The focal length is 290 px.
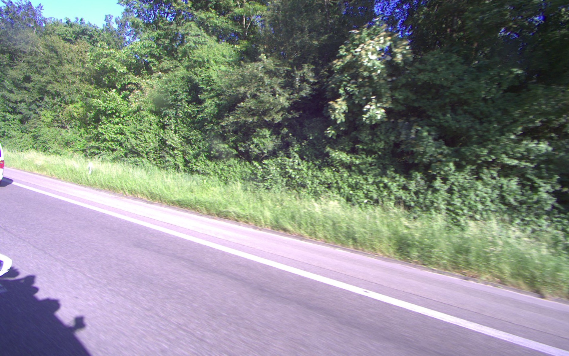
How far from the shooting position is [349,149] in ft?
39.2

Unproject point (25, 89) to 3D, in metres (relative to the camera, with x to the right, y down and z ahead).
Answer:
(-28.36, -10.07, 31.87)

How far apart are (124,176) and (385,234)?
523 inches

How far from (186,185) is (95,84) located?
28.4m

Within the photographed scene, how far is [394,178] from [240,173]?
7409 millimetres

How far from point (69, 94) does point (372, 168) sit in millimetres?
32178

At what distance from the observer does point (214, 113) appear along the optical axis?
15874mm

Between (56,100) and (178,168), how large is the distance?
67.6ft

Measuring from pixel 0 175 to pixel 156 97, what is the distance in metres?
11.3

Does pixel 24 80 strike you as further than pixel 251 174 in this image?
Yes

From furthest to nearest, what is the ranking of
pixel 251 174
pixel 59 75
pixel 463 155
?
pixel 59 75 → pixel 251 174 → pixel 463 155

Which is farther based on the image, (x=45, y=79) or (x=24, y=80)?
(x=24, y=80)

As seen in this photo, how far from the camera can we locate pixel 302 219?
907 centimetres

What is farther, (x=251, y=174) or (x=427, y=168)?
(x=251, y=174)

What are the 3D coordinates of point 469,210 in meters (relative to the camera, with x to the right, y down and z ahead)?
(5.92, 0.76, 9.42)

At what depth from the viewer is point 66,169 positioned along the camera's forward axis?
57.9 ft

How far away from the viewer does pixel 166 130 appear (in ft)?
61.4

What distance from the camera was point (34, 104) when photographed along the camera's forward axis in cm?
3022

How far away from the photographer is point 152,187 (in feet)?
42.8

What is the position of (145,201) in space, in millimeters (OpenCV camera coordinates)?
(-6133, 652, 12814)

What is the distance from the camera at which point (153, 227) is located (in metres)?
7.69

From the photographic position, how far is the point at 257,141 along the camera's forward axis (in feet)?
47.4

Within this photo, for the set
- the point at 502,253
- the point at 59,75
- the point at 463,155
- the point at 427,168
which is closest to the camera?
the point at 502,253
